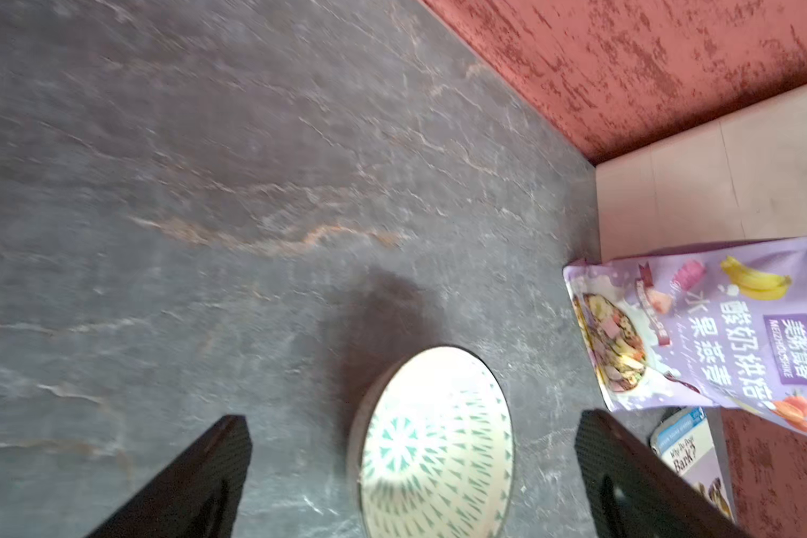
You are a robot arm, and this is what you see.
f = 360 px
(1) what sideways move puts the gripper in line with the lilac pouch at pixel (761, 329) (m)? Digits only. Use signs: + is right.
Solution: 0.289
(2) In the tool frame, what's the up-or-down component of the offset to the small round white patterned bowl at pixel (436, 451) from the tool axis (m)? Digits only. Use signs: + is up.
Solution: -0.164
(3) how far is the small round white patterned bowl at pixel (436, 451) in front of gripper along the direction its pointing
I need it in m. Digits only.
Solution: 0.100
(4) how much to nudge the hand left or right for the small round white patterned bowl at pixel (436, 451)
I need it in m. Digits only. Use signs: + is right.
Solution: 0.017
